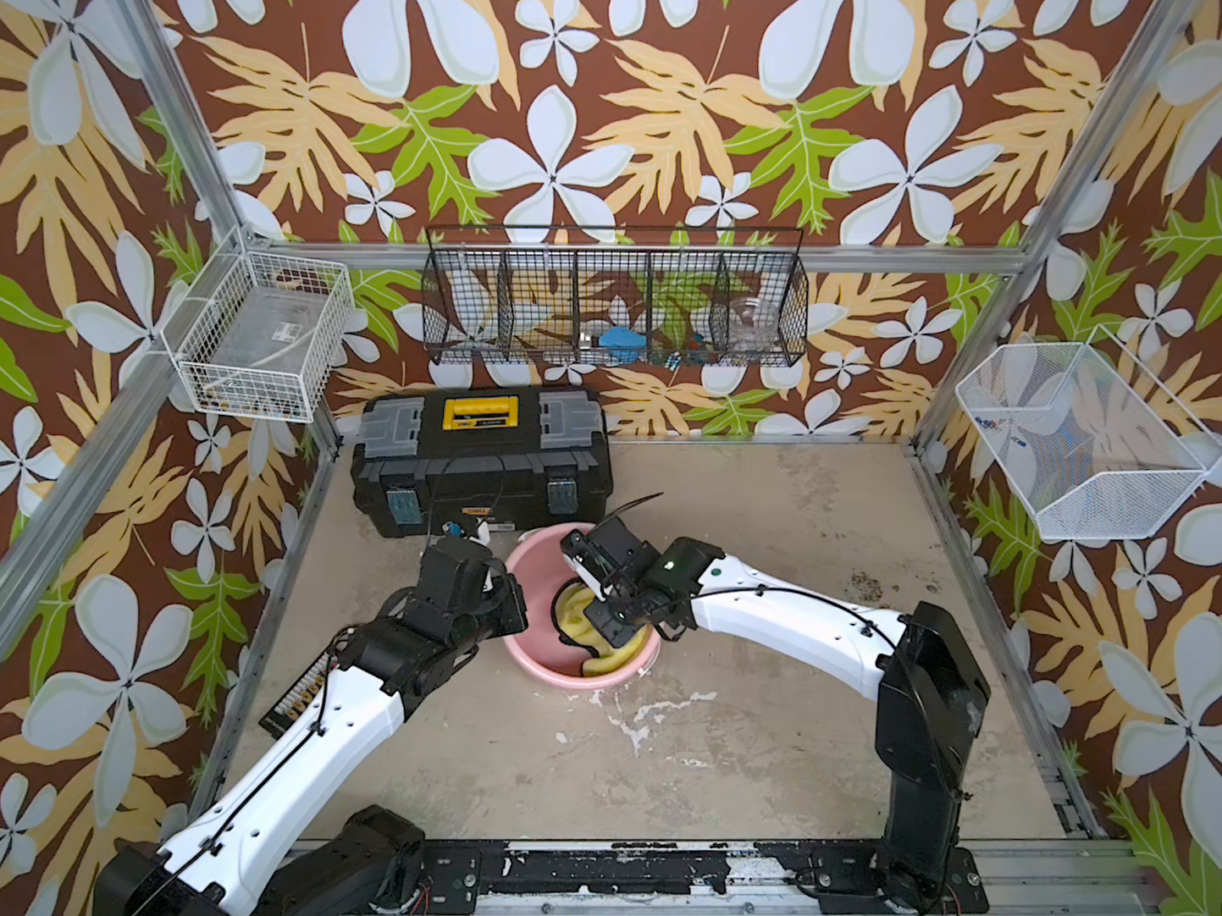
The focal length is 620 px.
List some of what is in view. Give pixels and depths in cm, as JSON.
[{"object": "black base rail", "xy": [438, 878], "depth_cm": 75.6}, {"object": "blue object in black basket", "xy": [625, 343], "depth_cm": 96.3}, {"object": "black plastic toolbox", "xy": [466, 457], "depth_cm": 96.6}]
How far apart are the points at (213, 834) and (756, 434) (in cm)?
109.6
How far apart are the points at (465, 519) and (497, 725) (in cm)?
34.1
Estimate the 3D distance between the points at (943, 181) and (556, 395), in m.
0.650
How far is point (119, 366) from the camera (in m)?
0.712
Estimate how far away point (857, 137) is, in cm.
83.4
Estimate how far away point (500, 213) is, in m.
0.916
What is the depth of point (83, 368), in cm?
65.7
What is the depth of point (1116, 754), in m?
0.803
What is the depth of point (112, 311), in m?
0.702
